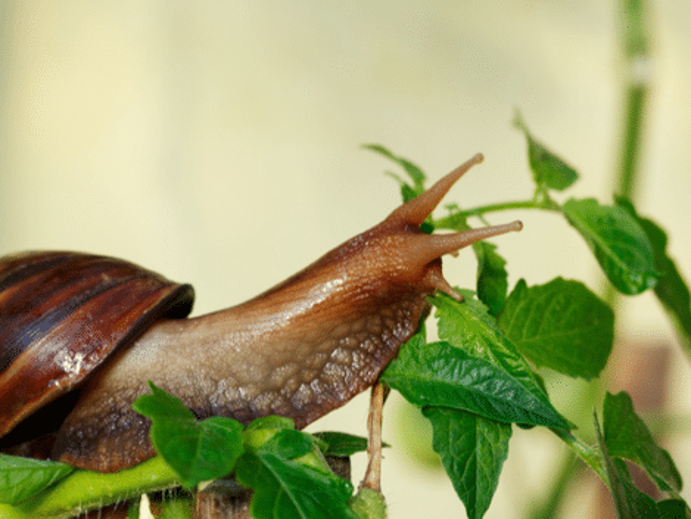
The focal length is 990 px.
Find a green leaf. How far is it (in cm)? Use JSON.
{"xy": [466, 385], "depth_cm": 16.1}
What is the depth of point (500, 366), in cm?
16.2
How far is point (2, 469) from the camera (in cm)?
16.5
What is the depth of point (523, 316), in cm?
18.2
